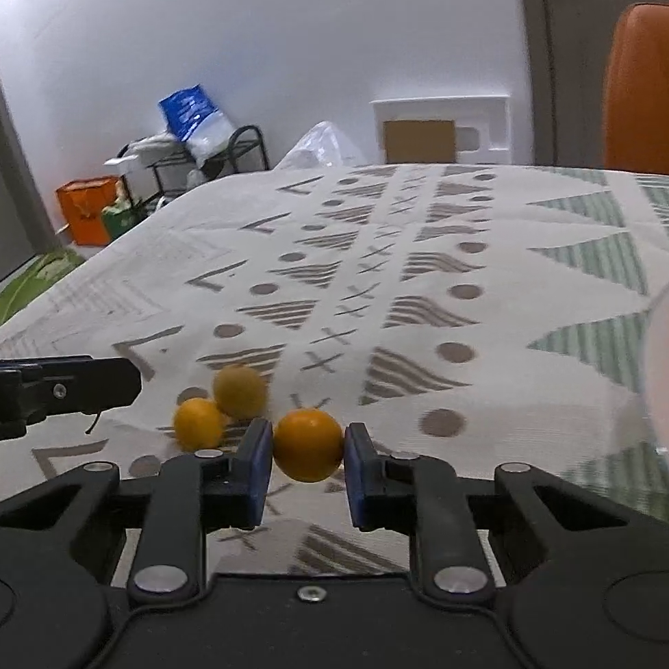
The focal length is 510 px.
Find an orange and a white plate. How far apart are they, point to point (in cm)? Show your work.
Orange: at (308, 445), depth ≈ 12.8 cm
White plate: at (667, 351), depth ≈ 17.2 cm
Offset in the image plane ≈ 14.7 cm
Depth offset = 17.2 - 12.8 = 4.4 cm
Distance = sqrt(offset in the image plane^2 + depth offset^2) = sqrt(14.7^2 + 4.4^2) = 15.3 cm
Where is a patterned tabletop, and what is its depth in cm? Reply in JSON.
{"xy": [435, 283], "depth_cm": 29.0}
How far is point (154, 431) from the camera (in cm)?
24.3
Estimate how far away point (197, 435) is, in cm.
21.7
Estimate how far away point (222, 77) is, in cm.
183.3
